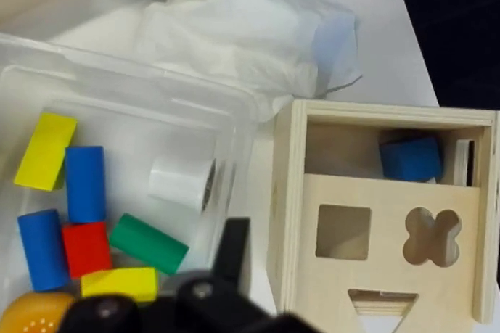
> From the camera's point of view, which is nearer: the small wooden box seen at (355, 234) or the white cloth seen at (251, 29)?
small wooden box
> What's the overall length of the blue block seen at (38, 225) (mm)?
61
> what is distance between the blue block seen at (38, 225) and the white cloth seen at (251, 29)
Measure in mm.
225
